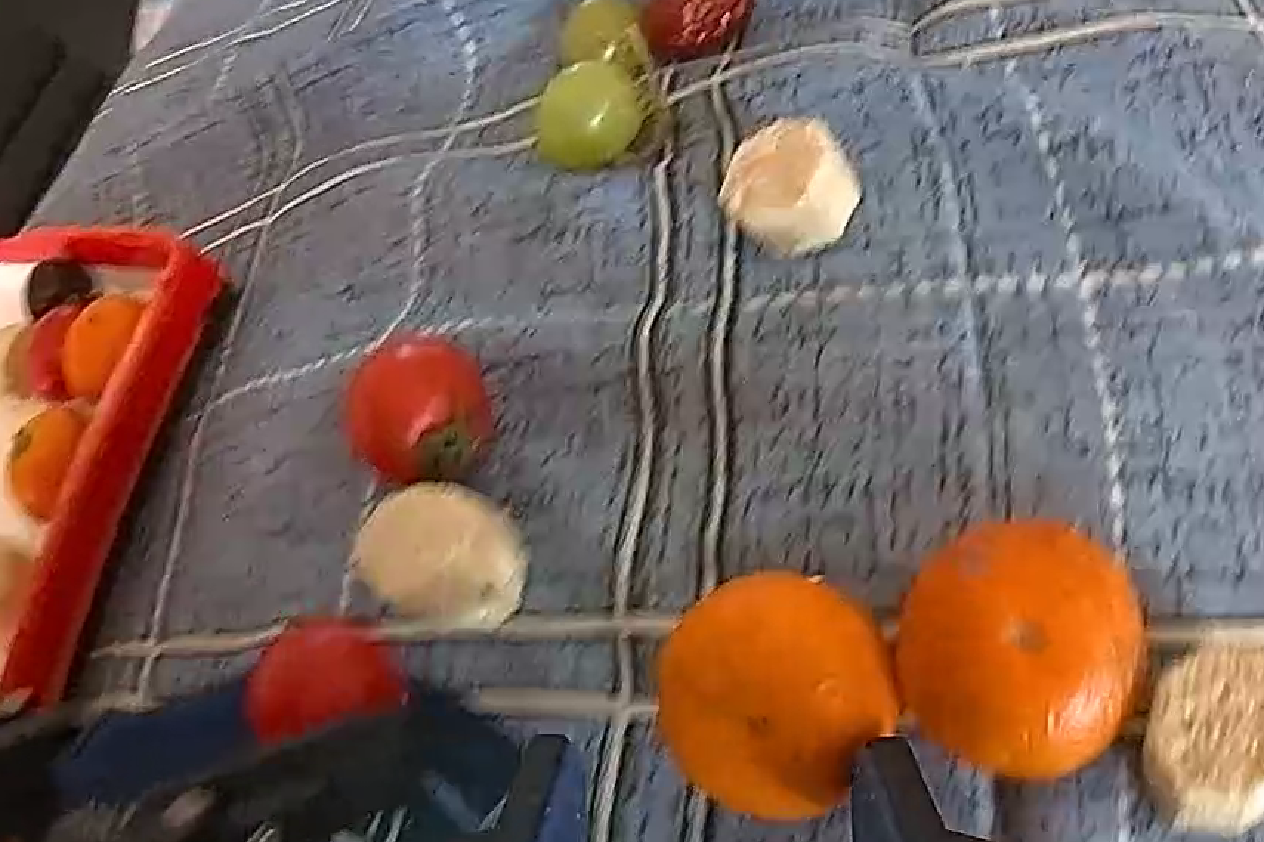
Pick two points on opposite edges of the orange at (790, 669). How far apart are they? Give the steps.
Actual size ≈ 3.4 cm
Opposite edges: (701, 789), (845, 596)
Apparent size = √((845 - 701)² + (789 - 596)²) = 241 px
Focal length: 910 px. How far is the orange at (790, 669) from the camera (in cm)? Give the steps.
Depth = focal length × actual size / apparent size = 910 × 3.4 / 241 = 12.8 cm
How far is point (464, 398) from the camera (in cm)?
17.4
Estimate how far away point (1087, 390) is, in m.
0.150
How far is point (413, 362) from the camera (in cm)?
17.3
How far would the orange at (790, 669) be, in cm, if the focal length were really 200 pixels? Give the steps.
Depth = focal length × actual size / apparent size = 200 × 3.4 / 241 = 2.8 cm
